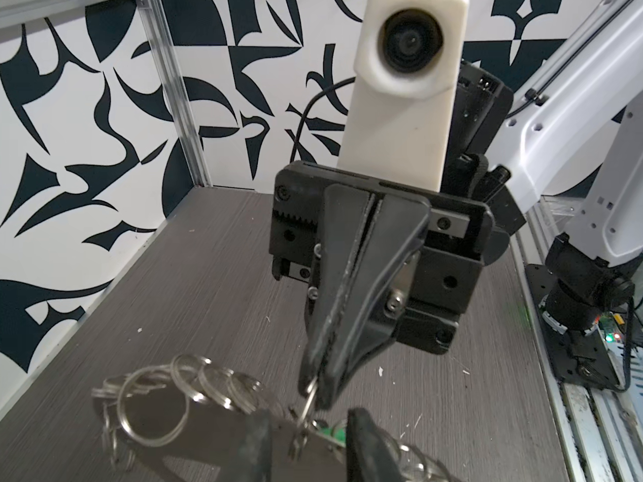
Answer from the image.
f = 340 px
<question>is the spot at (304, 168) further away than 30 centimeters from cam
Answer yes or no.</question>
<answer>No</answer>
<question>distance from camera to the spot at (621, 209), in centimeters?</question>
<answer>38.7 centimeters</answer>
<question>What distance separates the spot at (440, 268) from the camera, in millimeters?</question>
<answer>157 millimeters</answer>
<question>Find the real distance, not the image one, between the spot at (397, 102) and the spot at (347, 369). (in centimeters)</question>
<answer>10.3 centimeters</answer>
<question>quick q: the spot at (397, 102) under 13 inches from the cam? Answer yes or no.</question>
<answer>Yes</answer>
